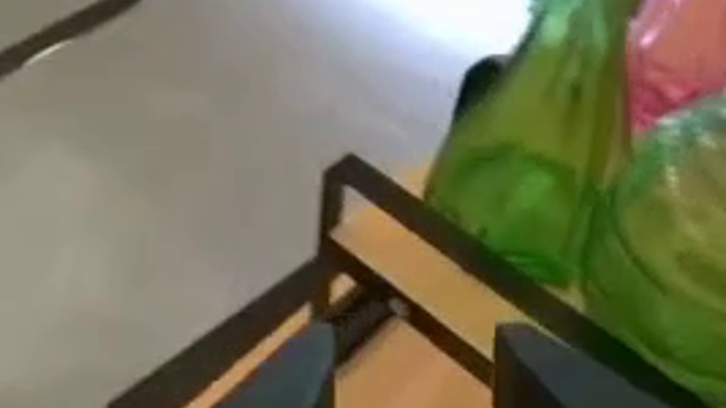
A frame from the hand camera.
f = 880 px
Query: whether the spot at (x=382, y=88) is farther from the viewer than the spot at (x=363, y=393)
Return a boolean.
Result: true
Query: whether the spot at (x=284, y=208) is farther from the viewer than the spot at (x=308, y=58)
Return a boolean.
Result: false
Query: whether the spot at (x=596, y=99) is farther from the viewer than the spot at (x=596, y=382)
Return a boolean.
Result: true
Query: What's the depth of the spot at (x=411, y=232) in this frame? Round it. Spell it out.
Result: twenty-seven centimetres
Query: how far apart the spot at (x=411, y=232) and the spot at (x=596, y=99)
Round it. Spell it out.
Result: seven centimetres
